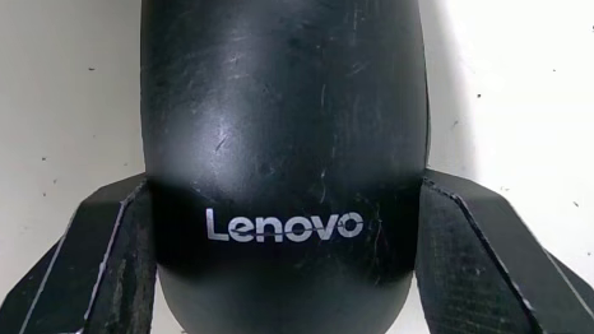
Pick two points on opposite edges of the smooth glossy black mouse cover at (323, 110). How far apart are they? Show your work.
Real span ≈ 5.4 cm
Endpoints: (142, 110), (427, 110)
Apparent span = 427 - 142 = 285 px
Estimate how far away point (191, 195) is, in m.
0.085
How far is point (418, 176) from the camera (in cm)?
9.0
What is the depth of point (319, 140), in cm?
8.2
